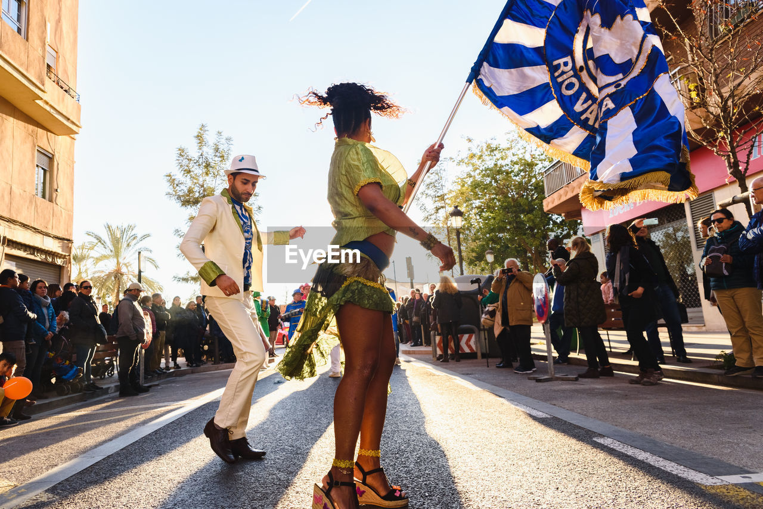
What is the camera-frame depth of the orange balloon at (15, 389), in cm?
641.0
